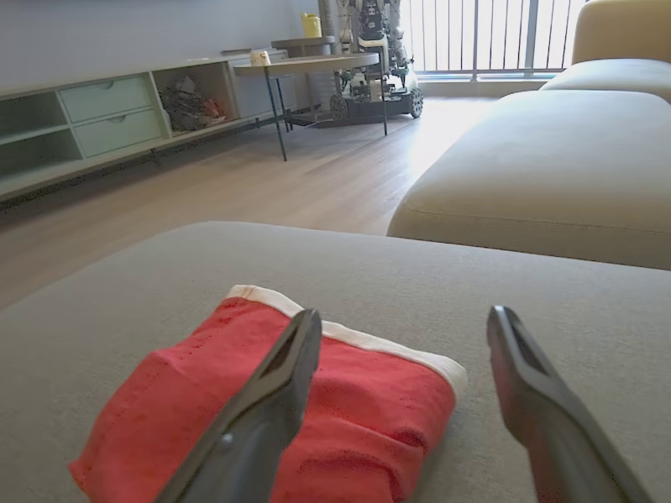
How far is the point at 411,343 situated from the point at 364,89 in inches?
99.04

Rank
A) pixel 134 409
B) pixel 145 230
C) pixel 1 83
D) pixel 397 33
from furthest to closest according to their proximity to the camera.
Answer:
pixel 397 33 → pixel 1 83 → pixel 145 230 → pixel 134 409

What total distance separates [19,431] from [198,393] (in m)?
0.174

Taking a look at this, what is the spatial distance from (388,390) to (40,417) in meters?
0.250

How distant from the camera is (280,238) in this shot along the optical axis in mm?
509

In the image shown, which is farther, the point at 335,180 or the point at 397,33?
the point at 397,33

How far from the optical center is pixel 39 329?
412mm

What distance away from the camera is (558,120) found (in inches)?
34.34

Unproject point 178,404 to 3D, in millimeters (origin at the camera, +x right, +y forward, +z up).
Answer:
(-73, 207, -72)

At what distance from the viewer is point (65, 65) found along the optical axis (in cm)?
201.7

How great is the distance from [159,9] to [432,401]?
2.686m

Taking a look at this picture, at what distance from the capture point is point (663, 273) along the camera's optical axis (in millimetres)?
319

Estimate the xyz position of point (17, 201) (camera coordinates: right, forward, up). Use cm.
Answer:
(-141.9, 203.6, 22.3)

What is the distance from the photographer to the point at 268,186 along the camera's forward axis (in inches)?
70.29

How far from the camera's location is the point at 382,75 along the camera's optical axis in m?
2.442

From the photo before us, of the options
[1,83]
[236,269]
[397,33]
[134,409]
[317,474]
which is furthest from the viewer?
[397,33]

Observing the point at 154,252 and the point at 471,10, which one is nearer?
the point at 154,252

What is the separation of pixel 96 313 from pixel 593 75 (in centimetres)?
166.8

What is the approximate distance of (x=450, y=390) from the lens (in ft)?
0.700

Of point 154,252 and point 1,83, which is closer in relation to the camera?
point 154,252

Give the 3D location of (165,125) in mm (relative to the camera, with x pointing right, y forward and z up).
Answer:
(-811, 2117, 608)

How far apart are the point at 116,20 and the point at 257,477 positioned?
2.608m

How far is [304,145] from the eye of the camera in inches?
90.70
